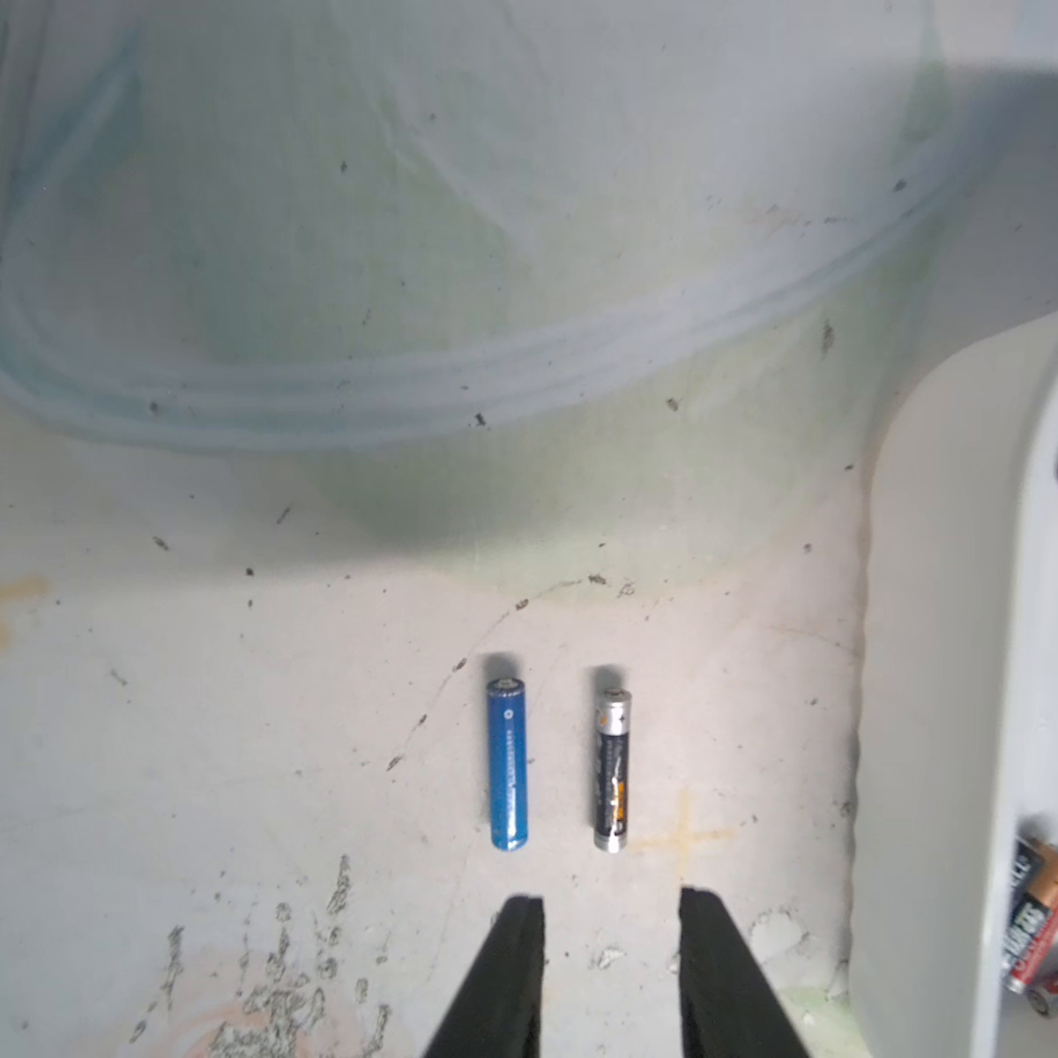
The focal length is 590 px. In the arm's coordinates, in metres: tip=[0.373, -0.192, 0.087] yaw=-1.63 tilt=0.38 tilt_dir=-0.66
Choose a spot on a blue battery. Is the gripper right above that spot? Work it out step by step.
Blue battery: pixel (508, 766)
Going straight down, the gripper lands at: (557, 707)
Offset right in the image ≈ -0.014 m
Offset up in the image ≈ -0.012 m
Image right, in the arm's axes = (cos(yaw), sin(yaw)) = (cos(-1.63), sin(-1.63)) = (-0.059, -0.998)
Image up, in the arm's axes = (-sin(yaw), cos(yaw)) = (0.998, -0.059)
Move = offset right × image right + offset up × image up = -0.014 × (-0.059, -0.998) + (-0.012) × (0.998, -0.059) = (-0.011, 0.015) m
New position = tip + move = (0.373, -0.192) + (-0.011, 0.015) = (0.362, -0.177) m
Distance to move = √((-0.011)² + 0.015²) = 0.019 m
Lined up (within 0.02 m)? 0.019 < 0.02, so yes
